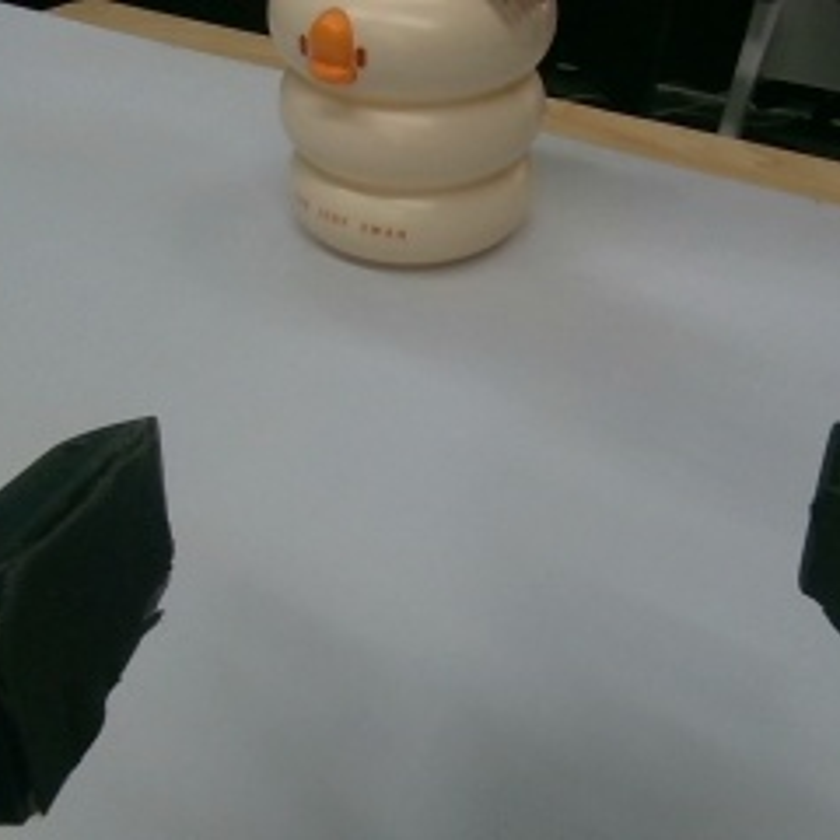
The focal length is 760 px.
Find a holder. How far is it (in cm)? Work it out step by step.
Location: (414, 131)
Edge pixels: (288, 133), (537, 133)
Size in pixels = 537 - 288 = 249 px
True size ≈ 9.1 cm
Depth = focal length × true size / size in pixels = 760 × 9.1 / 249 = 27.8 cm
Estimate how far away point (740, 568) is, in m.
0.198
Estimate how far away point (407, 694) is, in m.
0.174
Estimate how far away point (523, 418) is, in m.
0.240
